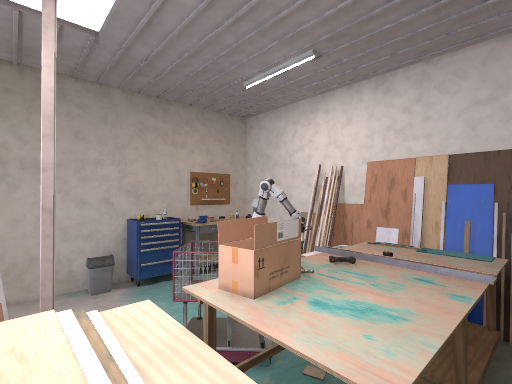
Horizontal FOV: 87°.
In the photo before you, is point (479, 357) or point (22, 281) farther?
point (22, 281)

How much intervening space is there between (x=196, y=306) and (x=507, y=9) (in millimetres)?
4303

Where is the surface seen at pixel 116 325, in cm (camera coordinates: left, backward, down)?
(59.1, -114.9, 56.6)

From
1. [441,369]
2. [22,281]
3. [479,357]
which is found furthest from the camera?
[22,281]

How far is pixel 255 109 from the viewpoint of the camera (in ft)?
17.24

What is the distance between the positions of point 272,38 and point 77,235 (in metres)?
3.61

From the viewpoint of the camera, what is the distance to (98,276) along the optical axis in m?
3.66

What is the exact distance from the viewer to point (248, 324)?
1169 millimetres

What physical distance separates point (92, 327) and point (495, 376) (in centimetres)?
274.1

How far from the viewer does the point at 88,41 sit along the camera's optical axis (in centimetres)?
289.6

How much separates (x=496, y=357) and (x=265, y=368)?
1932 mm

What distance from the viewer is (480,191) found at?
284.8 cm

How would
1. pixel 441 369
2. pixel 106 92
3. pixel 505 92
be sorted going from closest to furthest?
pixel 441 369, pixel 505 92, pixel 106 92

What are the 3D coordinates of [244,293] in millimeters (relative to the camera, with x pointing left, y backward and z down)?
(62, -1469, 550)

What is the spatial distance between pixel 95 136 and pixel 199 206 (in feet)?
6.66

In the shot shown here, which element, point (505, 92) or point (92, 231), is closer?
point (505, 92)

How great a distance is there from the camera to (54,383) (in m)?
0.71

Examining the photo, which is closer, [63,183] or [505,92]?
[505,92]

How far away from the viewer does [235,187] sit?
18.610 ft

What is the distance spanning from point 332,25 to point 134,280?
4333 millimetres

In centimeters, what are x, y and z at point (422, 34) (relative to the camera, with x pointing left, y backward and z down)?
(-171.1, -278.8, -161.9)

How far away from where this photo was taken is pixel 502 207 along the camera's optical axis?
269.9 cm

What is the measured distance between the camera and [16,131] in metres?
3.39
